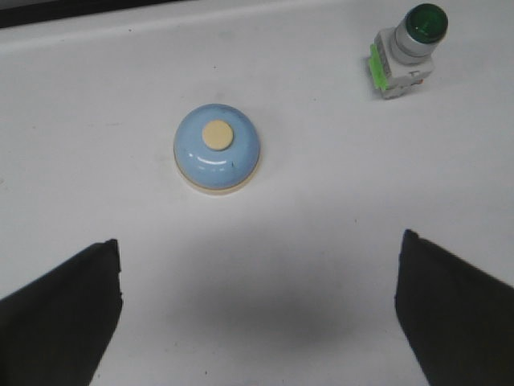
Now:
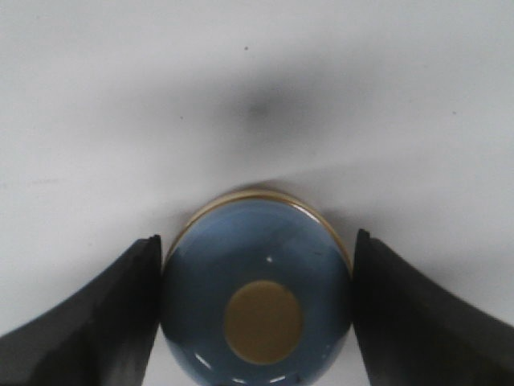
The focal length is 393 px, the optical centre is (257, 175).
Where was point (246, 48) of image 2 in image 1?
[213, 65]
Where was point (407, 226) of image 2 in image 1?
[295, 153]
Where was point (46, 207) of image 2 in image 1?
[106, 137]
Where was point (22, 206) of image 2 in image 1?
[93, 136]
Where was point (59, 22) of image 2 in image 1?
[121, 50]
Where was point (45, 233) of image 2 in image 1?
[103, 150]
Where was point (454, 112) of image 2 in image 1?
[316, 98]
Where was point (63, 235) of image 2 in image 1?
[113, 151]
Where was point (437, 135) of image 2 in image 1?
[308, 108]
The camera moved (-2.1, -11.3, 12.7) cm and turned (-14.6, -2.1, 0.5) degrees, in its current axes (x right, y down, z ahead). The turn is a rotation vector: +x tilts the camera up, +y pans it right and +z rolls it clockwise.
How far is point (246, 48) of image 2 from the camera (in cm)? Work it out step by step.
Same point in image 1: (213, 65)
Lens distortion: small
Without the rotation = (213, 65) rotated by (14.6, 2.1, -0.5) degrees = (222, -53)
Disparity in y = -53 − 48 = -101 px
Pixels from centre = -53 − 175 = -228 px
Depth = (focal length × move down − pixels from centre × move ahead) / disparity = (393 × (-11.3) − (-228) × 12.7) / (-101) = (-4440.9 − (-2895.6)) / (-101) = -1545.3 / (-101) = 15.3 cm
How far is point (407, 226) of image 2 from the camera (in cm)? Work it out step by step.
Same point in image 1: (295, 153)
Lens distortion: small
Without the rotation = (295, 153) rotated by (14.6, 2.1, -0.5) degrees = (311, 48)
Disparity in y = 48 − 226 = -178 px
Pixels from centre = 48 − 175 = -127 px
Depth = (focal length × move down − pixels from centre × move ahead) / disparity = (393 × (-11.3) − (-127) × 12.7) / (-178) = (-4440.9 − (-1612.9)) / (-178) = -2828 / (-178) = 15.9 cm
